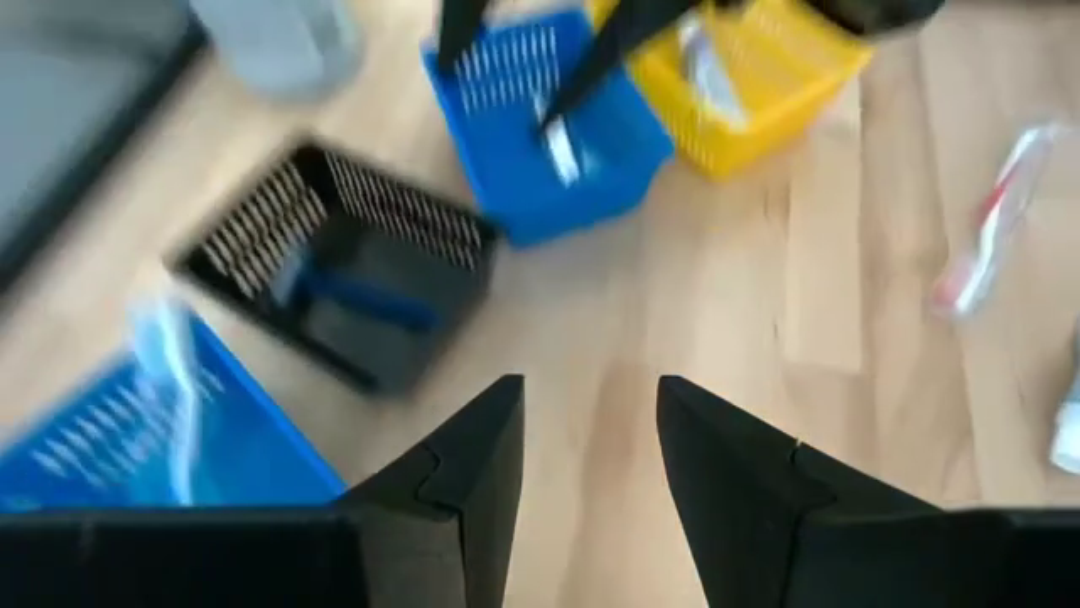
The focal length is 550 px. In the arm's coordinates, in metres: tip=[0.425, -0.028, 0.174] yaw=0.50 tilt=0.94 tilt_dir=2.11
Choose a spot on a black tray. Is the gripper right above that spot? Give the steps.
Black tray: pixel (417, 244)
Where the gripper would land: (585, 558)
Error right in the picture ≈ -0.099 m
Error up in the picture ≈ 0.183 m
Picture right, in the arm's axes = (cos(yaw), sin(yaw)) = (cos(0.50), sin(0.50)) = (0.878, 0.479)
Picture up, in the arm's axes = (-sin(yaw), cos(yaw)) = (-0.479, 0.878)
Move = error right * picture right + error up * picture up = -0.099 * (0.878, 0.479) + 0.183 * (-0.479, 0.878) = (-0.175, 0.113) m
Goal = tip + move = (0.425, -0.028) + (-0.175, 0.113) = (0.250, 0.085) m
Length of the move = sqrt((-0.175)^2 + 0.113^2) = 0.208 m
Lined up (within 0.02 m)? 0.208 >= 0.02, so no
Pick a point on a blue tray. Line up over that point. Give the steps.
Blue tray: pixel (88, 463)
Where the gripper would land: (585, 558)
Error right in the picture ≈ -0.245 m
Error up in the picture ≈ 0.040 m
Picture right, in the arm's axes = (cos(yaw), sin(yaw)) = (cos(0.50), sin(0.50)) = (0.878, 0.479)
Picture up, in the arm's axes = (-sin(yaw), cos(yaw)) = (-0.479, 0.878)
Move = error right * picture right + error up * picture up = -0.245 * (0.878, 0.479) + 0.040 * (-0.479, 0.878) = (-0.234, -0.082) m
Goal = tip + move = (0.425, -0.028) + (-0.234, -0.082) = (0.191, -0.110) m
Length of the move = sqrt((-0.234)^2 + (-0.082)^2) = 0.248 m
Lined up to begin with (within 0.02 m)? 0.248 >= 0.02, so no
